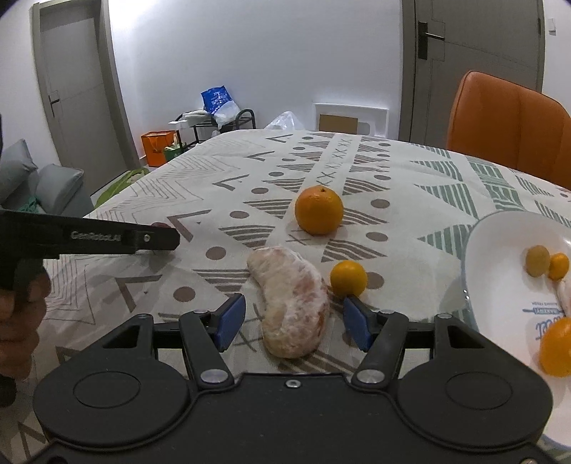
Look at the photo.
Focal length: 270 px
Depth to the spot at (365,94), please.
Looks like 139.6 centimeters.
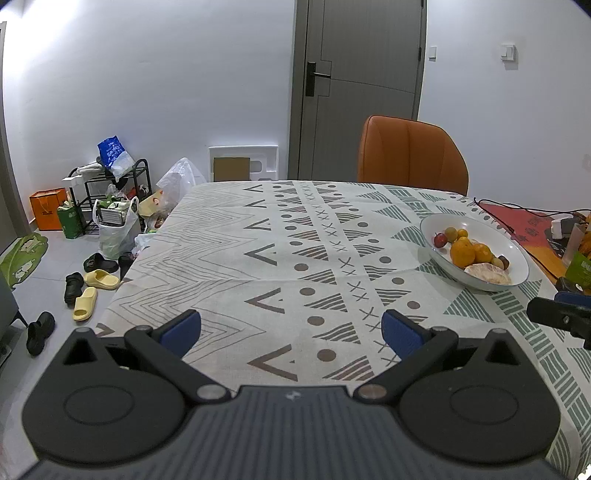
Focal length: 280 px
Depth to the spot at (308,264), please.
Looks like 37.0 centimeters.
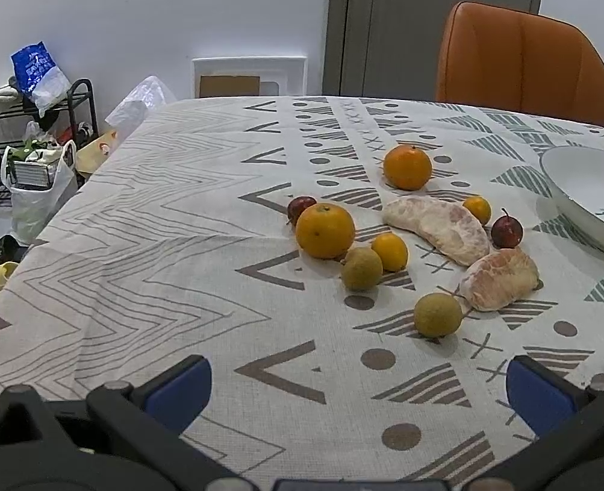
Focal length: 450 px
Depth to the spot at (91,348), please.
Looks like 22.8 centimeters.
